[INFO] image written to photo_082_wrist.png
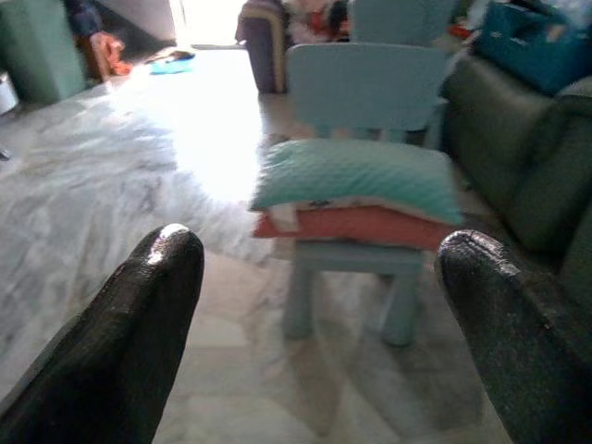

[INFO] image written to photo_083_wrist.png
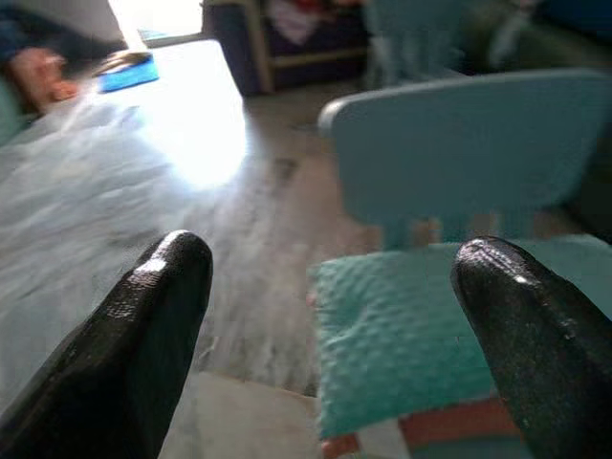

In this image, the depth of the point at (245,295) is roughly 43 in.
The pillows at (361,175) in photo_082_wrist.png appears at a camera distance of 31 in.
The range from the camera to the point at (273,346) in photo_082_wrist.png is 39 in.
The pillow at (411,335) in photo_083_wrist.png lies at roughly 18 in from the camera.
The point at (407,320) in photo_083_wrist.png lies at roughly 19 in from the camera.
